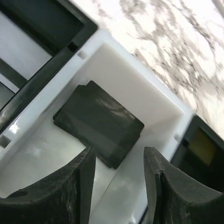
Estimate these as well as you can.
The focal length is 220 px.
Q1. aim check on the dark flat rectangle at x=98, y=123, tolerance 3.3cm
Options: No | Yes
A1. No

Q2. How far does the camera sit from the dark flat rectangle at x=98, y=123?
Options: 25cm | 39cm
A2. 25cm

Q3. What's the horizontal offset of the gold-tan card at x=202, y=146 from the tool tip in this view?
Options: 9cm right | 9cm left
A3. 9cm right

Q4. Determine if the end effector, advanced 3cm along its pointing direction, would still be short of the gold-tan card at x=202, y=146.
Options: Yes | No
A4. Yes

